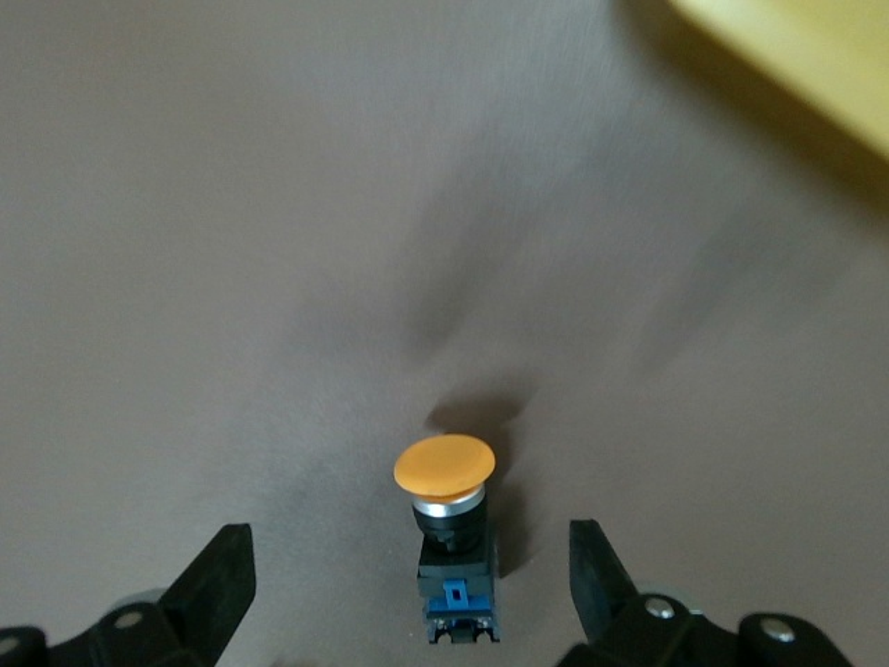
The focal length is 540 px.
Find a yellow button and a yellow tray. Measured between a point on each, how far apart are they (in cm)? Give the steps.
Yellow button: pixel (442, 466), depth ≈ 19.6 cm
Yellow tray: pixel (823, 49), depth ≈ 17.8 cm
Gap in the image plane ≈ 19.1 cm
Depth gap = 19.6 - 17.8 = 1.8 cm
Straight-line distance = √(gap in the image plane² + depth gap²) = √(19.1² + 1.8²) = 19.2 cm
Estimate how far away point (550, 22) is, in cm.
18.6
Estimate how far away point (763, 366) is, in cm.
20.4
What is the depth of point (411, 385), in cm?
22.2
